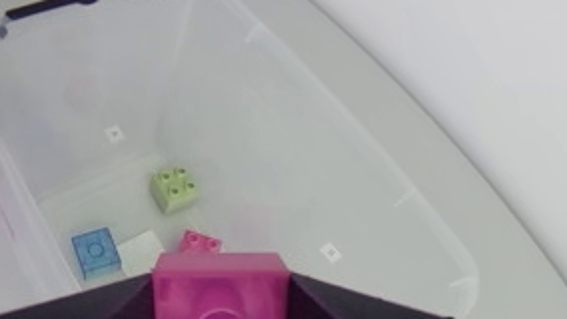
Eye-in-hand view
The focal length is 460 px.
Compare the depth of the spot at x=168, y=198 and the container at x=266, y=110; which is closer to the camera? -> The container at x=266, y=110.
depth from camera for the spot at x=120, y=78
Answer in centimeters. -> Roughly 31.8cm.
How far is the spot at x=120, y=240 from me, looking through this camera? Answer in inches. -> Roughly 13.9in.
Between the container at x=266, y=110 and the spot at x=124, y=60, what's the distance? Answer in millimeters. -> Roughly 110mm.
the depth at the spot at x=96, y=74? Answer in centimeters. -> Roughly 29.8cm.
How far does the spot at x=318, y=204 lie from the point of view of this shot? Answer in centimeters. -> Roughly 29.3cm.
